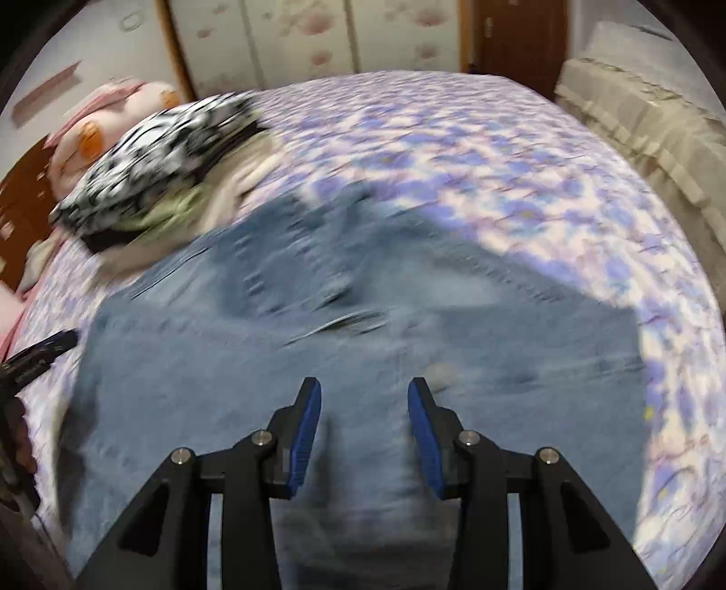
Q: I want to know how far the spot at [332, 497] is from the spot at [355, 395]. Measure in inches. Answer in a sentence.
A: The estimated distance from the spot at [355, 395] to the spot at [332, 497] is 2.7 inches.
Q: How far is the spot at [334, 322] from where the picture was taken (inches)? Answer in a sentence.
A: The distance between the lens and the spot at [334, 322] is 7.7 inches.
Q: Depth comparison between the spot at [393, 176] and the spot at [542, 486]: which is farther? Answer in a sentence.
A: Of the two, the spot at [393, 176] and the spot at [542, 486], the farther is the spot at [393, 176].
